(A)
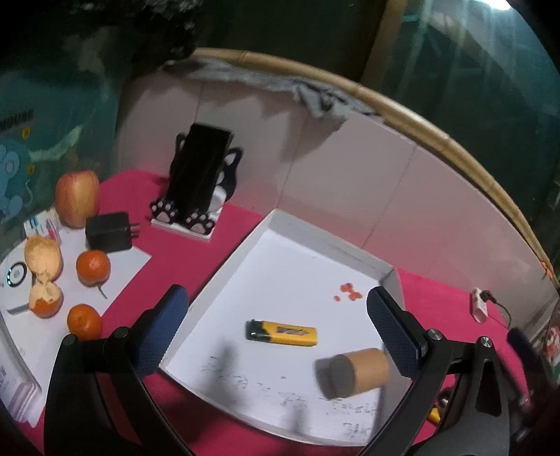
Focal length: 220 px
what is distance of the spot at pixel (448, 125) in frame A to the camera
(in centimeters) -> 41.3 cm
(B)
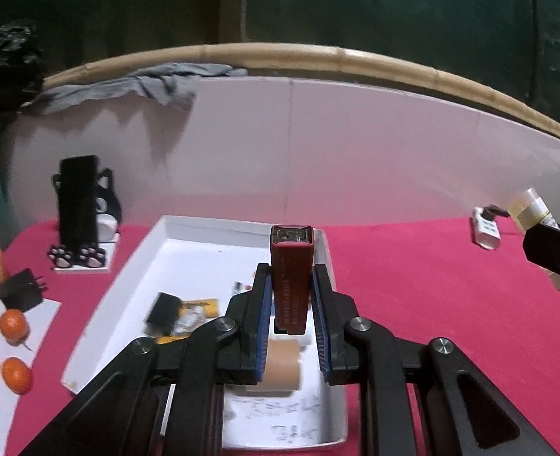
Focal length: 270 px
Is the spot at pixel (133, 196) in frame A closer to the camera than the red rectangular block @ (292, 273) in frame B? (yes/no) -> no
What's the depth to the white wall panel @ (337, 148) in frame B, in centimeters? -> 41.6 cm
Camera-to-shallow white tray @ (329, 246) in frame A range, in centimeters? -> 36.7 cm
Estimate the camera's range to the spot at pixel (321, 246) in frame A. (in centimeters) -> 37.0 cm
